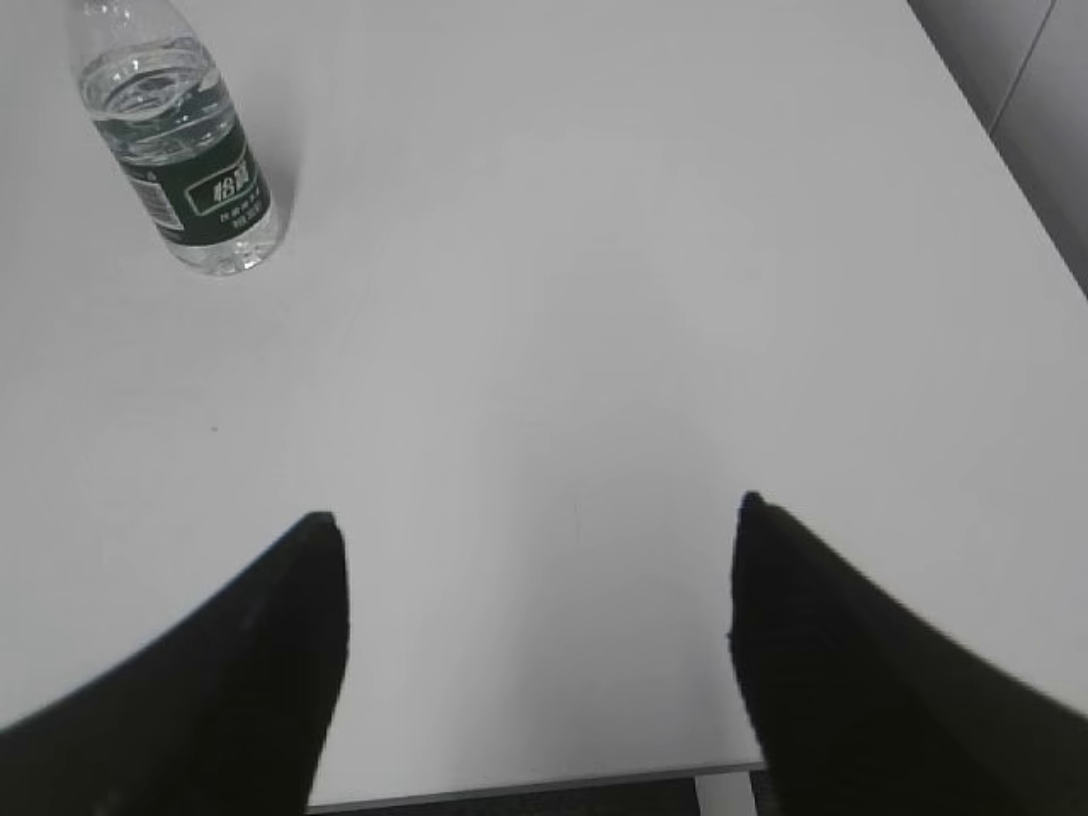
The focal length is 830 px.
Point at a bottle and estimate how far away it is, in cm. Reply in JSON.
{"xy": [157, 101], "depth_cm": 36.6}
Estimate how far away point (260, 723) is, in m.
0.086
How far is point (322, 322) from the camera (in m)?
0.430
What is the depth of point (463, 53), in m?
0.564
